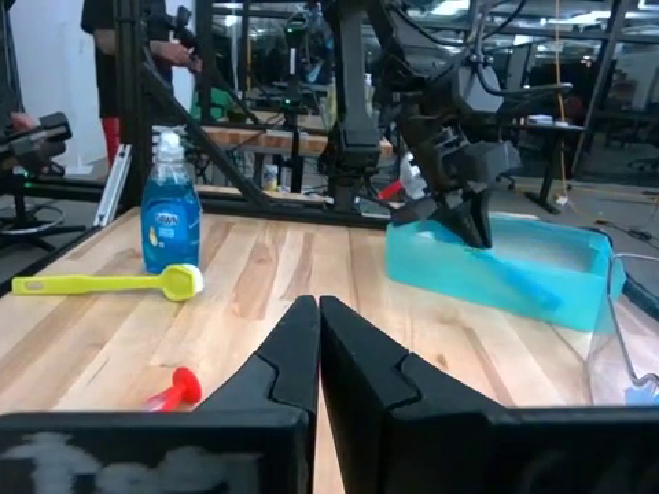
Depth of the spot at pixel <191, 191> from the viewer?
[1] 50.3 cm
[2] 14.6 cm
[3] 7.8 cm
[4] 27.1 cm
1
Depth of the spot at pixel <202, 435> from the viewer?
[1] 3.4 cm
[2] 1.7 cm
1
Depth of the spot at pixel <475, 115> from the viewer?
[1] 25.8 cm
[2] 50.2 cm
2
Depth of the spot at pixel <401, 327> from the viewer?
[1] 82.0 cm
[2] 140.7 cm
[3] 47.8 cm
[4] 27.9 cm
3
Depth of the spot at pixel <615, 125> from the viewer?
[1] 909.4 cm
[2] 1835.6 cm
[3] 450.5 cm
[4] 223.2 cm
3
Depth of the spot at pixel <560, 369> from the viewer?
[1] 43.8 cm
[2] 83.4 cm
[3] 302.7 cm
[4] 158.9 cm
1
